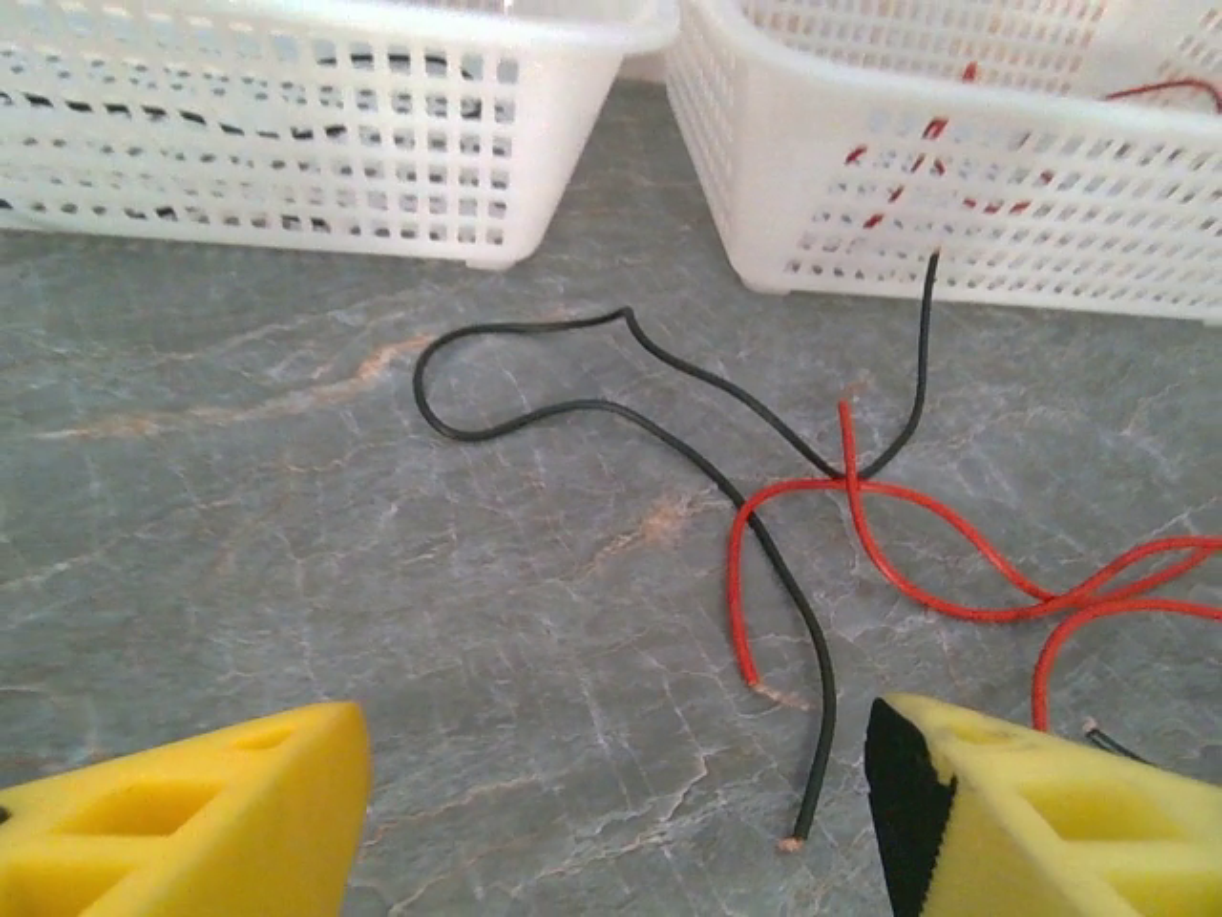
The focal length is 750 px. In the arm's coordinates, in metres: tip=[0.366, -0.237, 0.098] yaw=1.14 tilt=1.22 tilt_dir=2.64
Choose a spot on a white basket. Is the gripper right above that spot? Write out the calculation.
White basket: at (1062, 199)
Where the gripper would land: (532, 912)
Offset right in the picture ≈ 0.171 m
Offset up in the picture ≈ 0.221 m
Picture right, in the arm's axes = (cos(yaw), sin(yaw)) = (cos(1.14), sin(1.14)) = (0.418, 0.909)
Picture up, in the arm's axes = (-sin(yaw), cos(yaw)) = (-0.909, 0.418)
Move = offset right * picture right + offset up * picture up = 0.171 * (0.418, 0.909) + 0.221 * (-0.909, 0.418) = (-0.129, 0.248) m
New position = tip + move = (0.366, -0.237) + (-0.129, 0.248) = (0.237, 0.011) m
Length of the move = sqrt((-0.129)^2 + 0.248^2) = 0.280 m
Lined up (within 0.02 m)? 0.280 >= 0.02, so no
